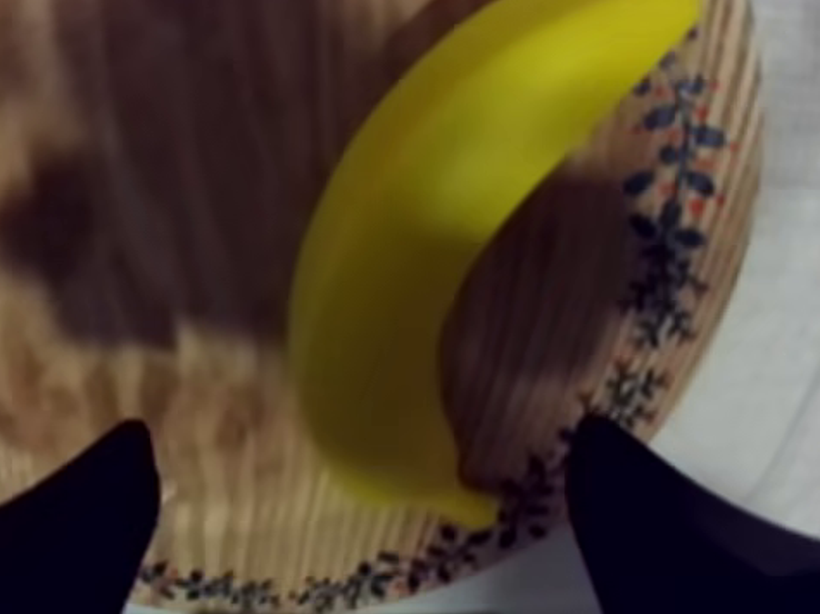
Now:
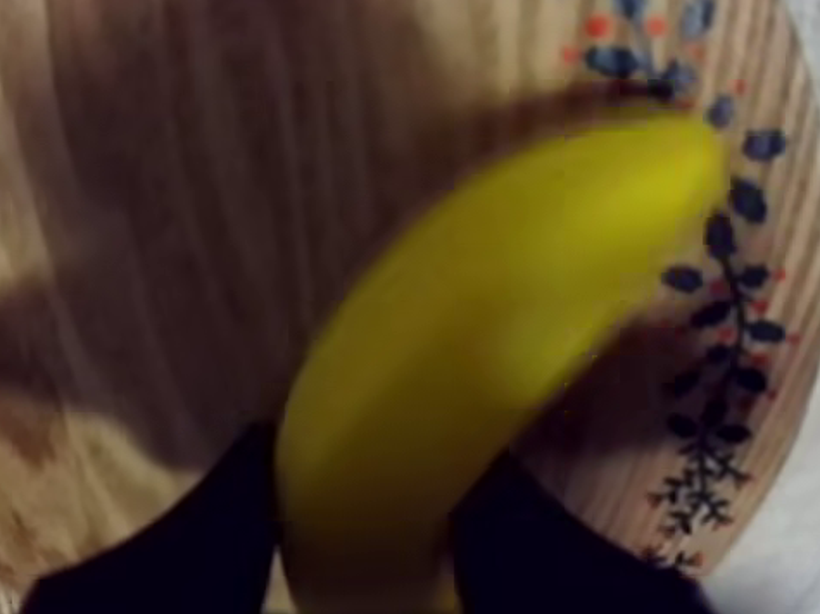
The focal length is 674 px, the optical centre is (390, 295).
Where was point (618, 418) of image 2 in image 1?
[586, 215]
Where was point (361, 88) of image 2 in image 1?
out of view
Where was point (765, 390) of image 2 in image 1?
[713, 197]
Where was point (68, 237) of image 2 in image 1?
[122, 50]
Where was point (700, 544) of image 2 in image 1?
[667, 361]
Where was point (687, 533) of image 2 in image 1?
[655, 348]
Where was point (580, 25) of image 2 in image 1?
out of view
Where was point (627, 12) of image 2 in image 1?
out of view
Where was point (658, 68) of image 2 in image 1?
out of view
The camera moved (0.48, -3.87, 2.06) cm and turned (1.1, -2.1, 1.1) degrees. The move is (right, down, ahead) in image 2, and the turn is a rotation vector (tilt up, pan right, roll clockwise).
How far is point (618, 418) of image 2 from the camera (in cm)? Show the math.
In image 1: (586, 215)
Lens distortion: too large to triangulate
Depth ≈ 12.0 cm
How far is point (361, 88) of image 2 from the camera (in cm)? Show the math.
In image 1: out of view, so can't triangulate
Depth ≈ 9.6 cm
